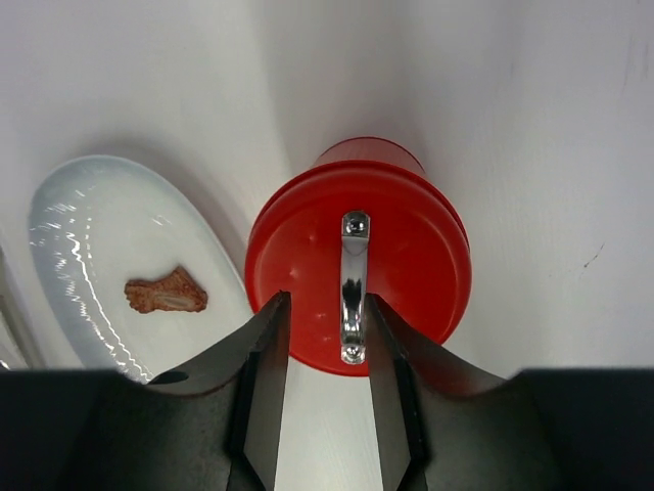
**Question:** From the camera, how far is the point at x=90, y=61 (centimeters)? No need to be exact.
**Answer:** 32 cm

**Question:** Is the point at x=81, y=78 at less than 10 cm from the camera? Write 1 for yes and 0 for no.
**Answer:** 0

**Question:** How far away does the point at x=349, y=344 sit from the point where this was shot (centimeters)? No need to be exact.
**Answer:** 16 cm

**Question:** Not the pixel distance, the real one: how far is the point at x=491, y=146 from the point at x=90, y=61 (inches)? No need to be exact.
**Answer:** 13 in

